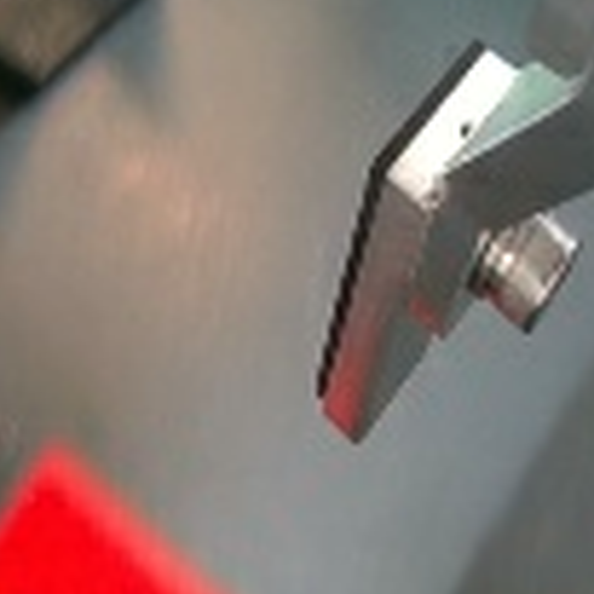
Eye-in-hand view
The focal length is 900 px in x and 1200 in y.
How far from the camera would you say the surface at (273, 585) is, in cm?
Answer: 27.2
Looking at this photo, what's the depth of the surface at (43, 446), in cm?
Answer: 27.9
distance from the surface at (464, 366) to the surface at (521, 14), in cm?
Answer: 14.8
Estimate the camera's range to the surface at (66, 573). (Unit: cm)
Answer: 15.6
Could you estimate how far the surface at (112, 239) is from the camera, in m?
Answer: 0.322
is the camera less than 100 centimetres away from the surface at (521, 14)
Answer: Yes
